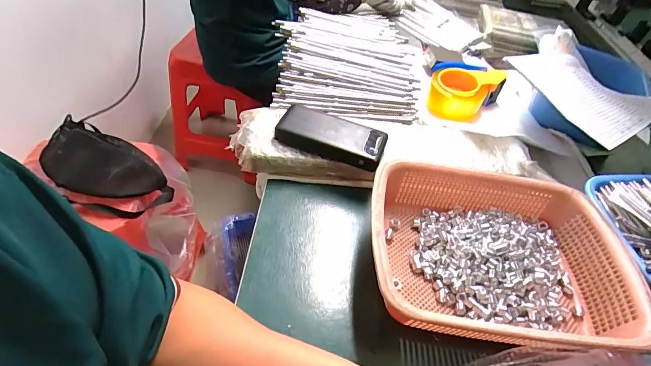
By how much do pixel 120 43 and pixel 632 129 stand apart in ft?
3.74

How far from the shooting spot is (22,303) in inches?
6.44

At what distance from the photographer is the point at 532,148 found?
0.60 m

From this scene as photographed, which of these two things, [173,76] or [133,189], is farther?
[173,76]

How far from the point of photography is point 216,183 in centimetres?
147.2

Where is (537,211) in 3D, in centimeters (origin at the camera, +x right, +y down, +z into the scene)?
(29.5, 4.0, 49.5)

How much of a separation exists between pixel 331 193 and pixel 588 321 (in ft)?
1.14

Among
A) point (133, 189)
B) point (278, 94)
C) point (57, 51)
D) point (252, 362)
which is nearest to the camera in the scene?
point (252, 362)

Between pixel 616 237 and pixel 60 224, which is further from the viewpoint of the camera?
pixel 616 237

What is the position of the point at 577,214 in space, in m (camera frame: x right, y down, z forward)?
(0.328, 0.041, 0.462)

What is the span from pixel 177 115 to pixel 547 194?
124.3cm

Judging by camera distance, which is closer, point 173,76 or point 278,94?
point 278,94

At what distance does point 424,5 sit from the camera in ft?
3.18

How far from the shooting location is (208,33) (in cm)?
96.9

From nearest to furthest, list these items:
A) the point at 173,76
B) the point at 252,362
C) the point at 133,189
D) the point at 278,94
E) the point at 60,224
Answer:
the point at 60,224
the point at 252,362
the point at 278,94
the point at 133,189
the point at 173,76

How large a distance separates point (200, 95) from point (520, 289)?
53.16 inches

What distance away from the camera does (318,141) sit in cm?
49.8

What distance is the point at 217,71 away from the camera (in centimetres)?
107.8

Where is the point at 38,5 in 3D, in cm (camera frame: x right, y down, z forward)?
(-73.9, -45.7, 91.6)

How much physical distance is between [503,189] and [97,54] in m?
1.06

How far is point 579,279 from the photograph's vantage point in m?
0.44

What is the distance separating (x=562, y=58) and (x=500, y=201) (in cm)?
41.6

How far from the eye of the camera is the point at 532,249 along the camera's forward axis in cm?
44.3
